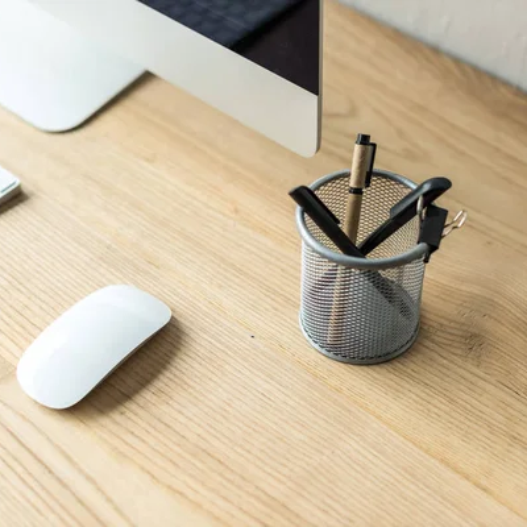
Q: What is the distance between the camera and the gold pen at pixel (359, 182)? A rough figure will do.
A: 801 mm.
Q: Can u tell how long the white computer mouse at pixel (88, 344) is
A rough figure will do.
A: 107 mm.
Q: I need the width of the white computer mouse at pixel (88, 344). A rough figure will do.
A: 51 mm.
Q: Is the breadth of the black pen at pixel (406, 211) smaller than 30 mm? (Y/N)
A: Y.
